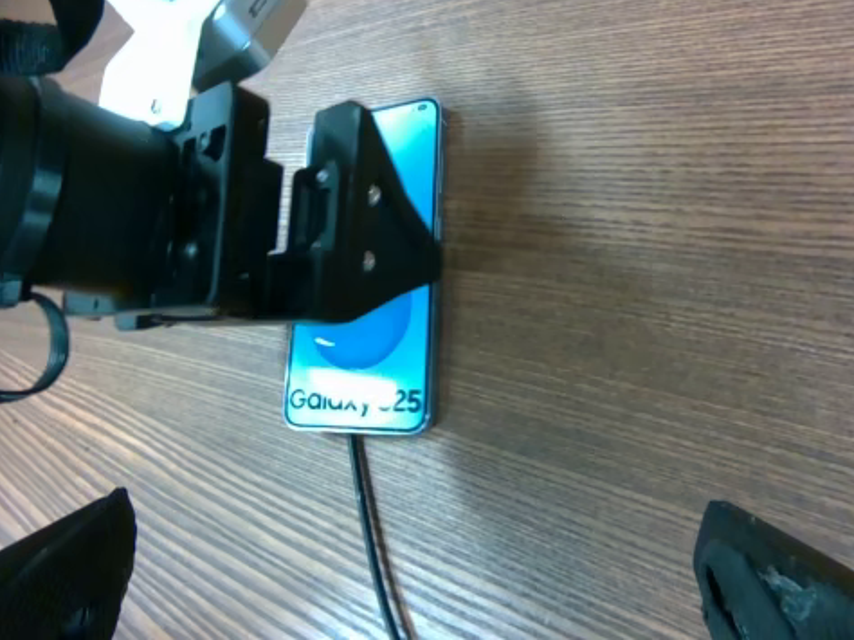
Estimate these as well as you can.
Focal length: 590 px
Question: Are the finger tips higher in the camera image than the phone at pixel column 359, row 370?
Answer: No.

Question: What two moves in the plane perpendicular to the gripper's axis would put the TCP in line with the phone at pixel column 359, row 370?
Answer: The gripper should go 2 centimetres left and 5 centimetres down.

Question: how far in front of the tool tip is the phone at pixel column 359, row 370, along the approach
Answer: Estimated 14 centimetres.

